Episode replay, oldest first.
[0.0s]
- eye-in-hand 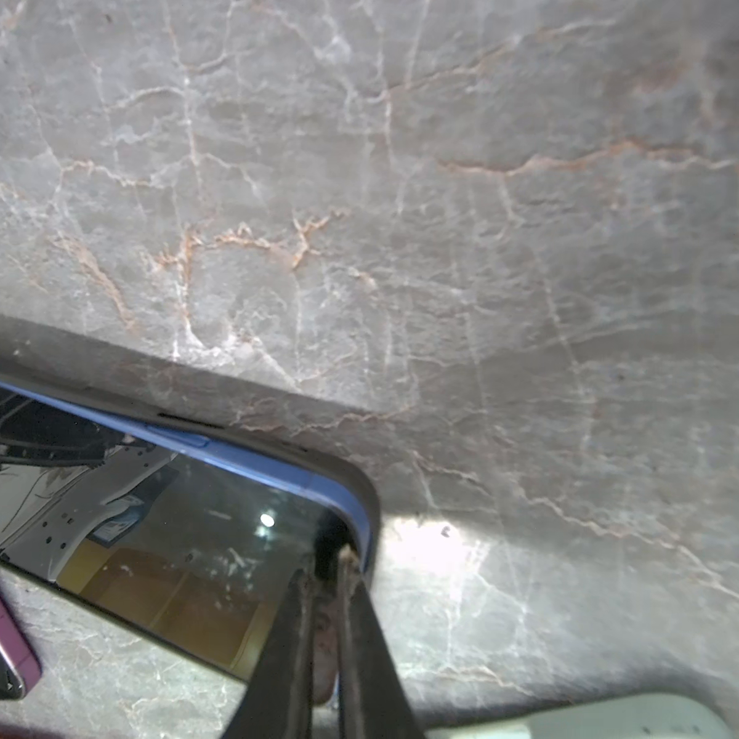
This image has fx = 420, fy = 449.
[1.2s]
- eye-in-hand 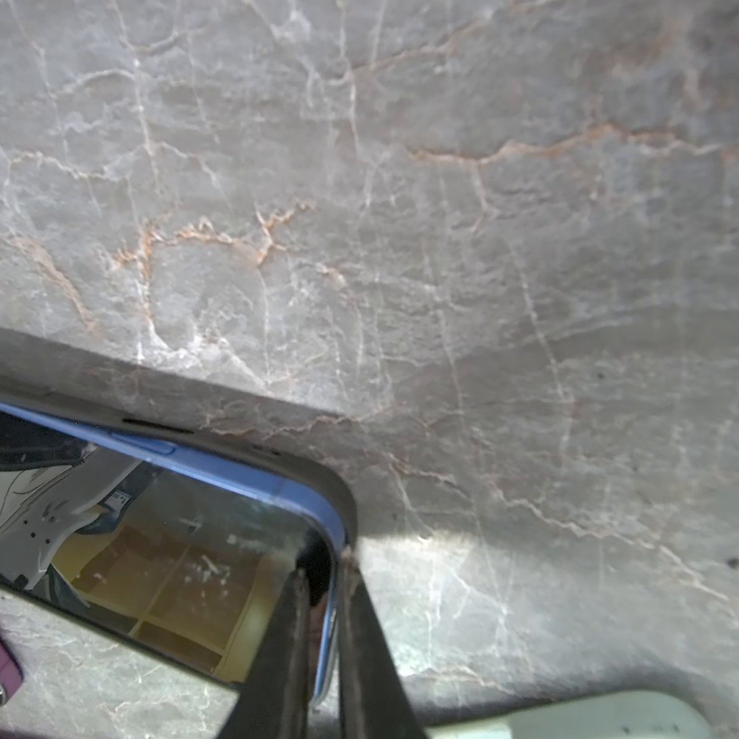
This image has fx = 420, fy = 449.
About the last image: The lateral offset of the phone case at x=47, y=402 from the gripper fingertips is seventy-one millimetres to the left.
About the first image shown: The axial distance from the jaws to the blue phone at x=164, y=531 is twenty-six millimetres.
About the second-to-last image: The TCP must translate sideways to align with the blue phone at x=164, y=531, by forty-five millimetres to the left.
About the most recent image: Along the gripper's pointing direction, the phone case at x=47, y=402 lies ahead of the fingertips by thirty-two millimetres.
